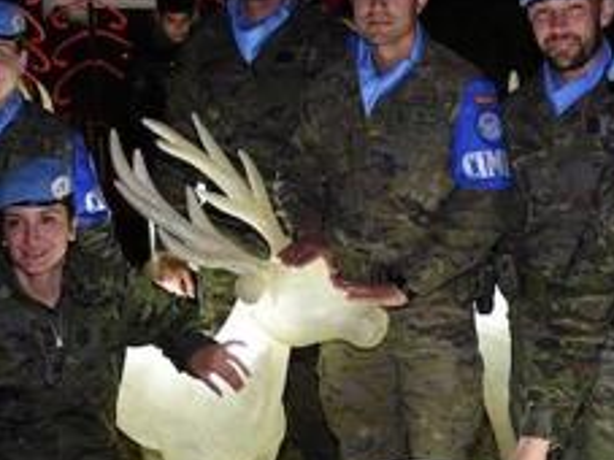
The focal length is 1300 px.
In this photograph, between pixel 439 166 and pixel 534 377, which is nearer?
pixel 534 377

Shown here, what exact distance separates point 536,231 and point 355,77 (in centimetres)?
88

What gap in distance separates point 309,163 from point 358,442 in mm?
991

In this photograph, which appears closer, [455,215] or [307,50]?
[455,215]

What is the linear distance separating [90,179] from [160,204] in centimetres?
40

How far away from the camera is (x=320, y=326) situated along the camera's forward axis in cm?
408

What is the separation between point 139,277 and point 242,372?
43 centimetres

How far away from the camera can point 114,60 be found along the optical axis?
13.6 metres

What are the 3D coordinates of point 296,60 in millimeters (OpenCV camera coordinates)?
(-35, -642, 5064)

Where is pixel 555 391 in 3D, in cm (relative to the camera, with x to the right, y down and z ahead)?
(66, 42, 338)

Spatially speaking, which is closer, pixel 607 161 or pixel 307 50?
pixel 607 161

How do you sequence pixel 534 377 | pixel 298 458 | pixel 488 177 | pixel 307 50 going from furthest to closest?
pixel 298 458, pixel 307 50, pixel 488 177, pixel 534 377

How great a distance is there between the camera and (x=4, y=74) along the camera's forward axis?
14.5ft

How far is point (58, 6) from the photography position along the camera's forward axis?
1288cm

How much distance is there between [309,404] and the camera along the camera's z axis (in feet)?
17.2

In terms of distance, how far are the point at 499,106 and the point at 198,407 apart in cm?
136

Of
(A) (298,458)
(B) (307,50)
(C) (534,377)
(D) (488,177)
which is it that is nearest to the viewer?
(C) (534,377)

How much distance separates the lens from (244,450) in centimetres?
415

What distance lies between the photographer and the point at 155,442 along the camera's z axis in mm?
4348

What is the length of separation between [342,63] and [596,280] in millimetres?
1421

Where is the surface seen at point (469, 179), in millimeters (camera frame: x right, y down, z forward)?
(509, -158, 4079)

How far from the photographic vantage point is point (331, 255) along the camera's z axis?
4.34 m

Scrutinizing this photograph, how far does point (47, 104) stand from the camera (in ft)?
17.7
